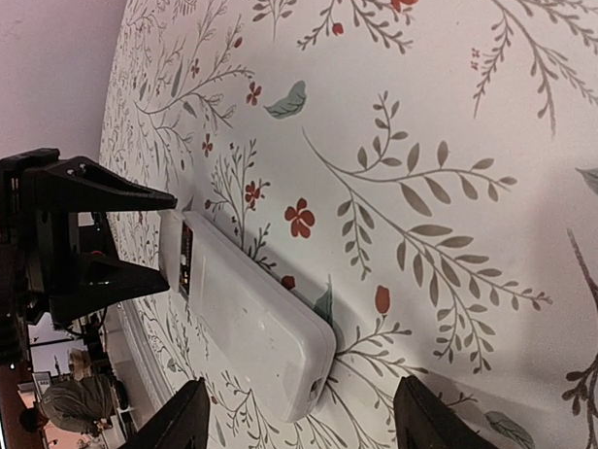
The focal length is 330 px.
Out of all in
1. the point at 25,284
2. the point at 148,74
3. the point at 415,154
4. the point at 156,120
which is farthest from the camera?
the point at 148,74

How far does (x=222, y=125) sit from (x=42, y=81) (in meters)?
0.557

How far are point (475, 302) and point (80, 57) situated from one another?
0.680 metres

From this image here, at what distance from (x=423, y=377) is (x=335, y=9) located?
13.6 centimetres

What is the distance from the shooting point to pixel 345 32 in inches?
4.24

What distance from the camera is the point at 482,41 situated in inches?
2.83

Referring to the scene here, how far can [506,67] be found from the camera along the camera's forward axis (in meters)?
0.069

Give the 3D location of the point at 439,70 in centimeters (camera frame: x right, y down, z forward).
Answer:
(4.1, -4.5, 8.4)

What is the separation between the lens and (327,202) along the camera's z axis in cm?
12.2

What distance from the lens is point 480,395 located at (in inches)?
3.12

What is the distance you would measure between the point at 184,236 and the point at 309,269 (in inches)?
3.22

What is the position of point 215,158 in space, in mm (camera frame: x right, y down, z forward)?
(-48, -38, 186)

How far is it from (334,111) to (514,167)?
2.64 inches

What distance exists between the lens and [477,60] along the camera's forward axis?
7.4 cm

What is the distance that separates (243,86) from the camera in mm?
160

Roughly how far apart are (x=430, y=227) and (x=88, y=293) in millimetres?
186

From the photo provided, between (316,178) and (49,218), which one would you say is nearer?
(316,178)

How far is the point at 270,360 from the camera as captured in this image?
0.125m

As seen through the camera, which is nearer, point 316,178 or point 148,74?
point 316,178

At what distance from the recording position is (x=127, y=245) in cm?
39.1

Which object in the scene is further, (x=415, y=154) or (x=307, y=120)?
(x=307, y=120)

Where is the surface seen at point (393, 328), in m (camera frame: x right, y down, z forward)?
(0.031, 0.034, 0.103)

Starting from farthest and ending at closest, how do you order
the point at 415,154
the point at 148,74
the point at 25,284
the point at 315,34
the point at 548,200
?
the point at 148,74 > the point at 25,284 > the point at 315,34 > the point at 415,154 > the point at 548,200
